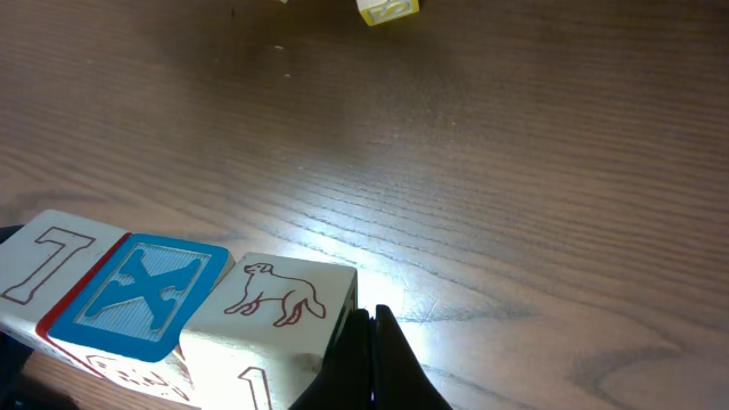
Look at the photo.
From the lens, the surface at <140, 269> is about 10.1 centimeters away.
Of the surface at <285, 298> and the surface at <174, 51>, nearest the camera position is the surface at <285, 298>.
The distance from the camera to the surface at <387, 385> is 6.3 centimeters.
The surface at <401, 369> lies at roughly 6.9 centimeters from the camera.
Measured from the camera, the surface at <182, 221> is 26.7 centimeters away.
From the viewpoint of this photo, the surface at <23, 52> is 27.1 centimeters away.
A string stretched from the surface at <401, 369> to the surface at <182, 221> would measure 24.2 centimeters.
